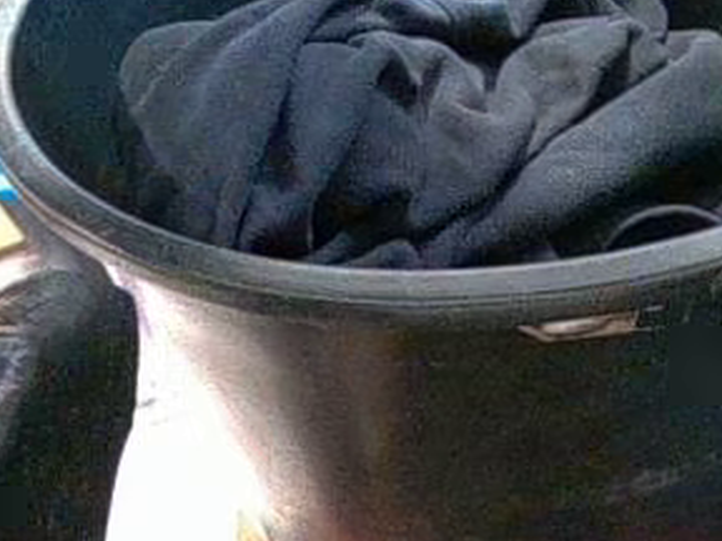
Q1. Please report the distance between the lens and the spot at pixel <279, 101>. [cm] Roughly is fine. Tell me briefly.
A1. The spot at pixel <279, 101> sits about 31 cm away.

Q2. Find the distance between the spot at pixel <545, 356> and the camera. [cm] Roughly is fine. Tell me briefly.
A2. About 22 cm.

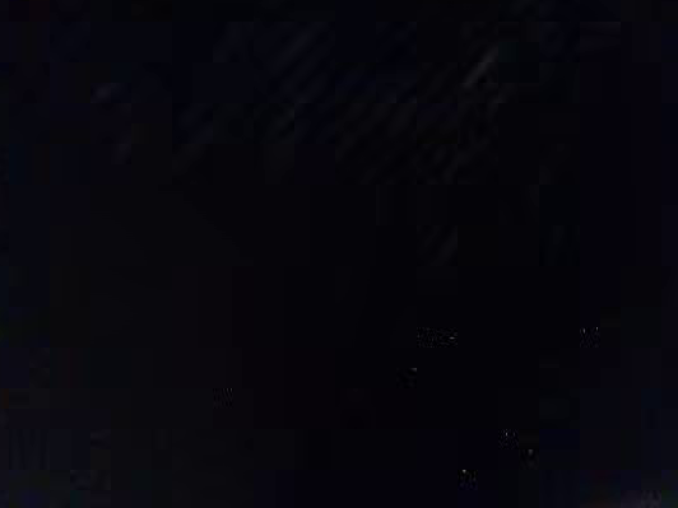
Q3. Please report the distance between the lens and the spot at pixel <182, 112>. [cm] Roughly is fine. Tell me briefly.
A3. The spot at pixel <182, 112> sits about 5 cm away.

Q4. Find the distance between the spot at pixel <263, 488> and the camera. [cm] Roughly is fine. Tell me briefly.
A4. About 8 cm.

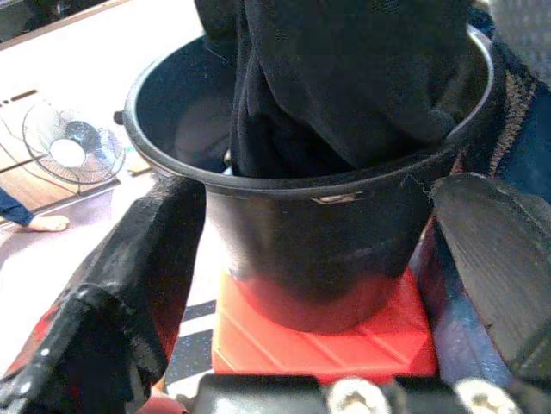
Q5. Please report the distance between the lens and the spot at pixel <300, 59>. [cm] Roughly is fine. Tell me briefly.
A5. The spot at pixel <300, 59> sits about 15 cm away.

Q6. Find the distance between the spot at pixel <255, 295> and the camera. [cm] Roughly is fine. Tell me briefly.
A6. About 39 cm.

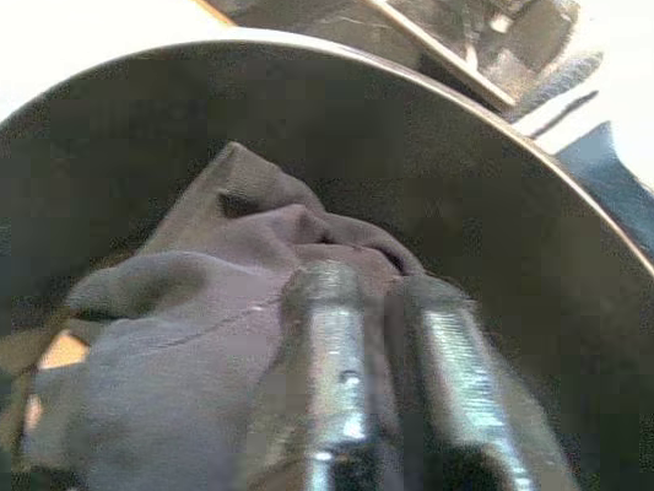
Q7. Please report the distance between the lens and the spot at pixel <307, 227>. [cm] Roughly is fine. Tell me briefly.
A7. The spot at pixel <307, 227> sits about 26 cm away.

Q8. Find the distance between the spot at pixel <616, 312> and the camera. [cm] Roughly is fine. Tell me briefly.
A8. About 27 cm.

